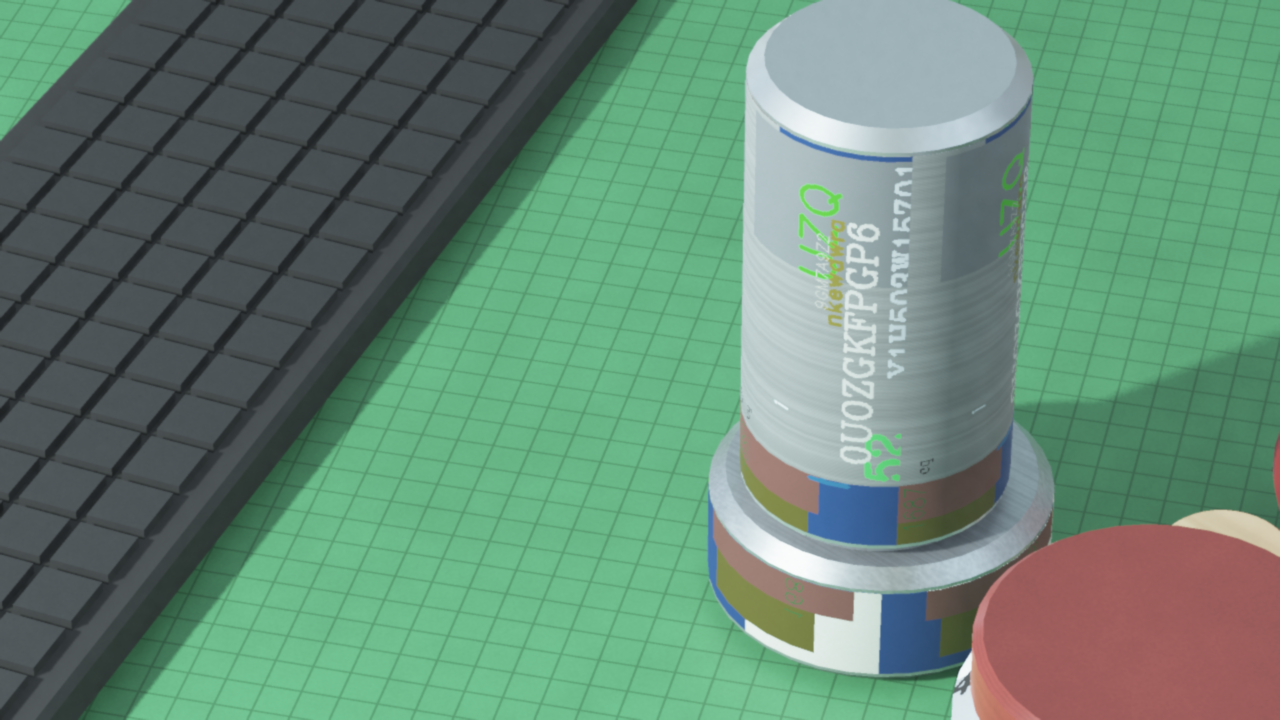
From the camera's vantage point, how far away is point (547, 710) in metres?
1.140

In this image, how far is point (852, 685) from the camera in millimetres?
1147

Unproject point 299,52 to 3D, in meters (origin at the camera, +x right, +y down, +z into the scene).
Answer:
(-0.097, -0.088, 1.343)

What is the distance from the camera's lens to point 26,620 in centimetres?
114.1

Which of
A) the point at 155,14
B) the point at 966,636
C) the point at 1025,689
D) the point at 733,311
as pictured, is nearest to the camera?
the point at 1025,689

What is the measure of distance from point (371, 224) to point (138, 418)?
0.103m

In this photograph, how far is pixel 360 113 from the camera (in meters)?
1.319

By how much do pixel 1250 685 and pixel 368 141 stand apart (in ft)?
1.487

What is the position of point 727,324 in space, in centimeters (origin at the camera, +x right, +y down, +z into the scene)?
(2.3, -1.0, 126.7)

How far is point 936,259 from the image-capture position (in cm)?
107.9

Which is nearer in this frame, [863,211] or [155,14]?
[863,211]

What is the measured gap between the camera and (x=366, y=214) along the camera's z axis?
1.279m

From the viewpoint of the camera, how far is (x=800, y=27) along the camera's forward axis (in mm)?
1094

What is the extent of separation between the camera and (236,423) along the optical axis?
1208mm

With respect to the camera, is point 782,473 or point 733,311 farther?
point 733,311

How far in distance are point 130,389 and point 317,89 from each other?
0.146 meters

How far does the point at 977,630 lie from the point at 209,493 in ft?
1.013
